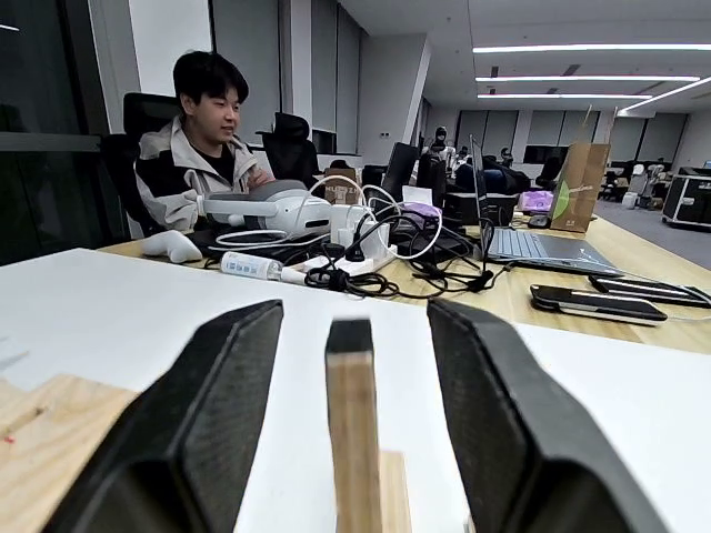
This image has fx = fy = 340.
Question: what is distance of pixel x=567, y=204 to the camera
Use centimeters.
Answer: 111.5 centimeters

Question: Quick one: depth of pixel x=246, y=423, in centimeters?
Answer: 7.5 centimeters

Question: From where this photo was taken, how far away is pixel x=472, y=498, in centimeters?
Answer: 7.2 centimeters

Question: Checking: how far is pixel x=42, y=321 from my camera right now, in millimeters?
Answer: 375 millimeters

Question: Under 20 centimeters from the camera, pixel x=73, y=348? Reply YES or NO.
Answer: NO

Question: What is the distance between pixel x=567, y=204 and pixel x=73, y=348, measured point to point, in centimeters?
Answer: 129.5 centimeters

